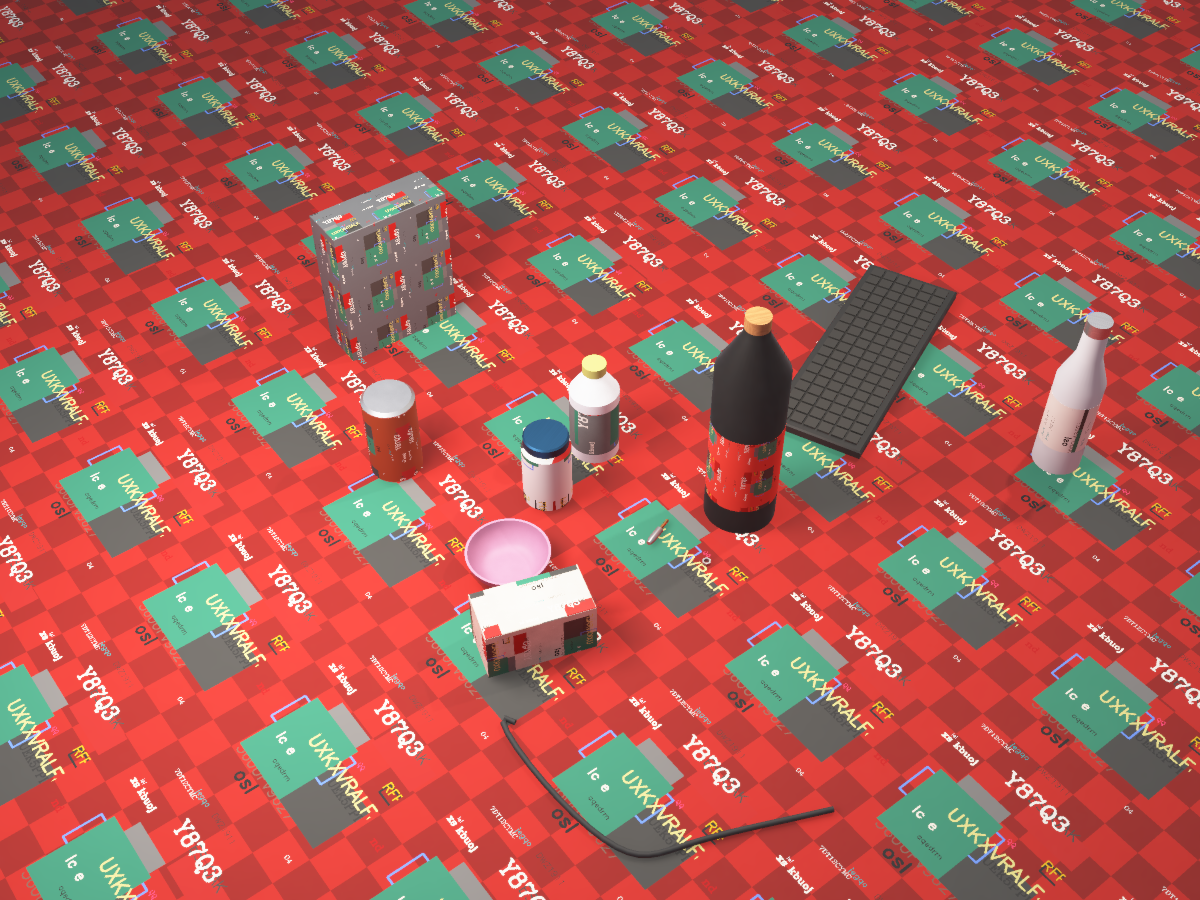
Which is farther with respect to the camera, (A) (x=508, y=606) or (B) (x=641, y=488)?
(B) (x=641, y=488)

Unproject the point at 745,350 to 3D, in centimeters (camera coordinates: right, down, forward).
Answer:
(15.8, -10.8, 160.0)

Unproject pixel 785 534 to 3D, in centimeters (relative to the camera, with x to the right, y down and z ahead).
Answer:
(22.5, 10.2, 178.0)

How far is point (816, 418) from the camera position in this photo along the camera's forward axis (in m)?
1.896

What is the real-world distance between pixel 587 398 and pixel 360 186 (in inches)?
26.98

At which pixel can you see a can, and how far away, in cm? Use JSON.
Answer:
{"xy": [392, 430], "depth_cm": 176.7}

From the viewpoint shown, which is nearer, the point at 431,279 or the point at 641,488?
the point at 641,488

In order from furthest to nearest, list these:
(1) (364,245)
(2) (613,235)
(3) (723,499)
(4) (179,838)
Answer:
(2) (613,235), (1) (364,245), (3) (723,499), (4) (179,838)

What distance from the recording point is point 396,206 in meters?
1.889

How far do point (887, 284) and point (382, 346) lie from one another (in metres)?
0.712

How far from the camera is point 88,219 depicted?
86.88 inches

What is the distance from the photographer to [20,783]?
1544mm

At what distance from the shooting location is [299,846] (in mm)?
1494

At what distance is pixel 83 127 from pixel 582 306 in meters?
0.921

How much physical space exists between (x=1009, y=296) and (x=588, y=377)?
2.236 ft

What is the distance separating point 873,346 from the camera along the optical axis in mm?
1987

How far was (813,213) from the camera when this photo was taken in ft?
7.273

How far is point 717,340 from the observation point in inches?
79.55
